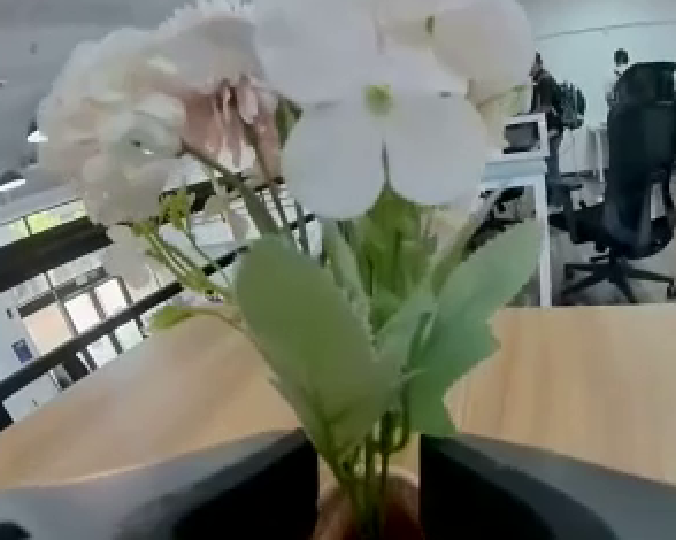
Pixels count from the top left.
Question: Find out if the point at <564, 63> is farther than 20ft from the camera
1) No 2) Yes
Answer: 1)

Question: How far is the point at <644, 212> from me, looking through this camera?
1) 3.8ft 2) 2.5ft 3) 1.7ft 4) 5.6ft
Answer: 1)

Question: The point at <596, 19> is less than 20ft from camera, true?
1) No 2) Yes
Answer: 2)

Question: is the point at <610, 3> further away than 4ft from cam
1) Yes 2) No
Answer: 1)

